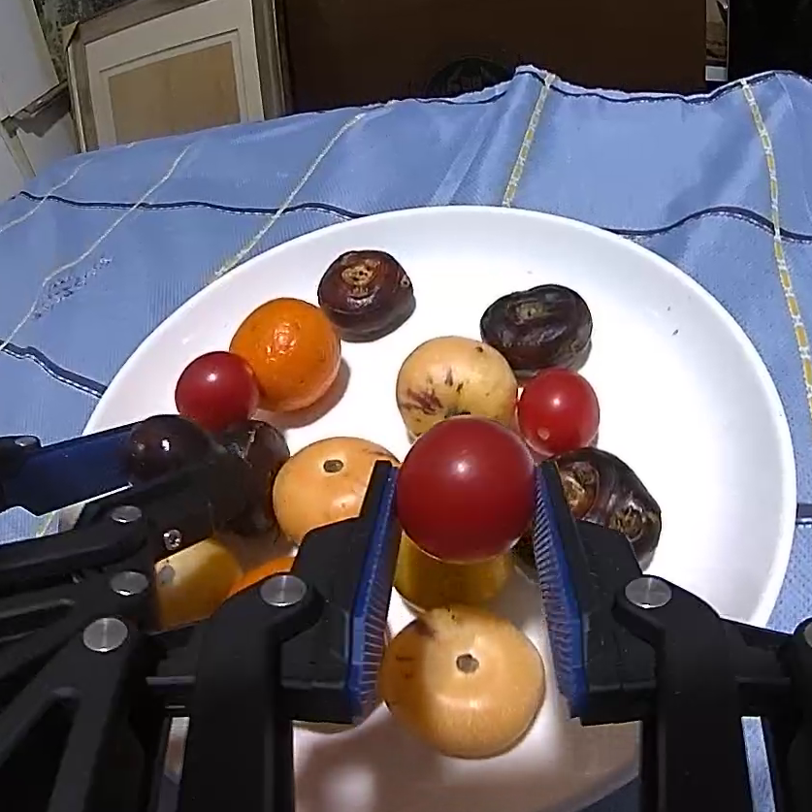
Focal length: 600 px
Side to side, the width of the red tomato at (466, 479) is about 2.6 centimeters.
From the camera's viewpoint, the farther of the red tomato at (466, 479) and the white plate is the white plate.
